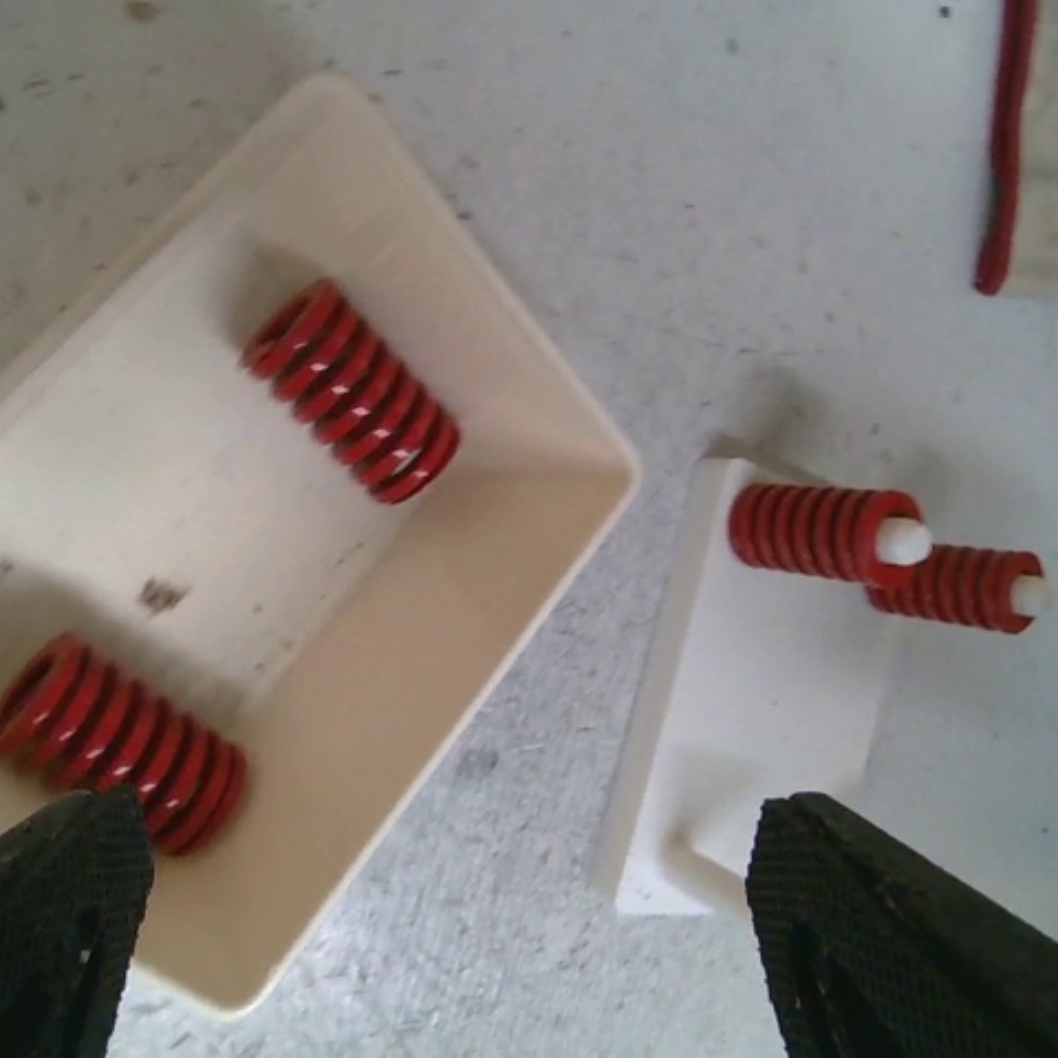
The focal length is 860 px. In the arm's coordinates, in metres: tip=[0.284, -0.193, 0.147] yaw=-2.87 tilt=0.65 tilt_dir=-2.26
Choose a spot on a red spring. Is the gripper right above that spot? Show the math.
Red spring: pixel (78, 721)
Spot straight below the gripper: (169, 633)
Offset right in the image ≈ -0.026 m
Offset up in the image ≈ -0.010 m
Image right, in the arm's axes = (cos(yaw), sin(yaw)) = (cos(-2.87), sin(-2.87)) = (-0.963, -0.268)
Image up, in the arm's axes = (-sin(yaw), cos(yaw)) = (0.268, -0.963)
Move = offset right · image right + offset up · image up = -0.026 · (-0.963, -0.268) + (-0.010) · (0.268, -0.963) = (0.022, 0.017) m
New position = tip + move = (0.284, -0.193) + (0.022, 0.017) = (0.306, -0.176) m
Distance to move = √(0.022² + 0.017²) = 0.028 m
Lined up (within 0.02 m)? 0.028 ≥ 0.02, so no
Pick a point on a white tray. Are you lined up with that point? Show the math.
White tray: pixel (342, 627)
Spot straight below the gripper: (169, 633)
Offset right in the image ≈ 0.043 m
Offset up in the image ≈ -0.002 m
Image right, in the arm's axes = (cos(yaw), sin(yaw)) = (cos(-2.87), sin(-2.87)) = (-0.963, -0.268)
Image up, in the arm's axes = (-sin(yaw), cos(yaw)) = (0.268, -0.963)
Move = offset right · image right + offset up · image up = 0.043 · (-0.963, -0.268) + (-0.002) · (0.268, -0.963) = (-0.042, -0.010) m
New position = tip + move = (0.284, -0.193) + (-0.042, -0.010) = (0.242, -0.203) m
Distance to move = √((-0.042)² + (-0.010)²) = 0.043 m
Lined up (within 0.02 m)? 0.043 ≥ 0.02, so no
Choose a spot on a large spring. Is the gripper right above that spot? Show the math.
Large spring: pixel (964, 585)
Spot straight below the gripper: (169, 633)
Offset right in the image ≈ 0.259 m
Offset up in the image ≈ -0.003 m
Image right, in the arm's axes = (cos(yaw), sin(yaw)) = (cos(-2.87), sin(-2.87)) = (-0.963, -0.268)
Image up, in the arm's axes = (-sin(yaw), cos(yaw)) = (0.268, -0.963)
Move = offset right · image right + offset up · image up = 0.259 · (-0.963, -0.268) + (-0.003) · (0.268, -0.963) = (-0.250, -0.067) m
New position = tip + move = (0.284, -0.193) + (-0.250, -0.067) = (0.034, -0.260) m
Distance to move = √((-0.250)² + (-0.067)²) = 0.259 m
Lined up (within 0.02 m)? 0.259 ≥ 0.02, so no
